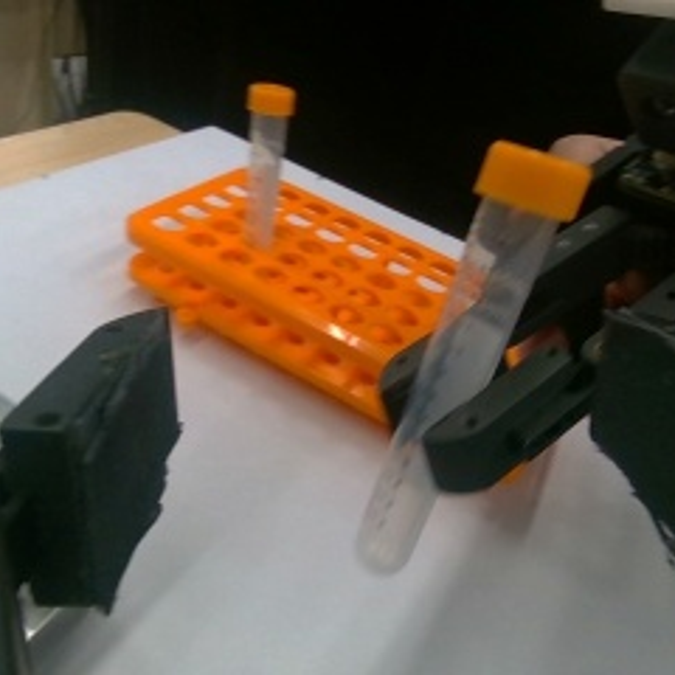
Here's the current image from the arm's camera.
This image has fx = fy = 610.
Checking the orange rack against the orange cap at pixel (527, 178), the farther from the camera turns out to be the orange rack.
In this image, the depth of the orange-capped tube at pixel (271, 97) is roughly 29.3 cm.
In reality, the orange cap at pixel (527, 178) is 1.1 cm wide.
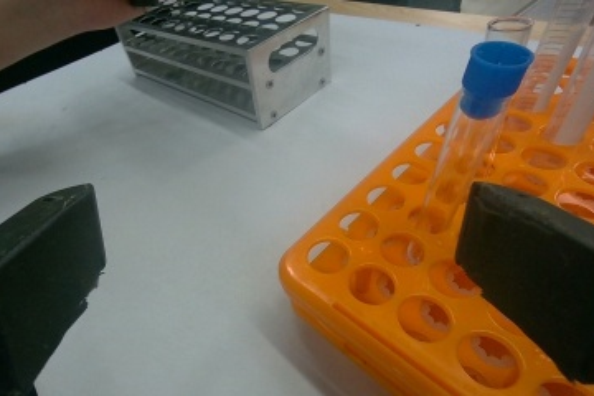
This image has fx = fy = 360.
Checking the orange plastic rack against the blue cap, the farther from the camera turns out to be the orange plastic rack.
In reality, the blue cap is 1.5 cm wide.
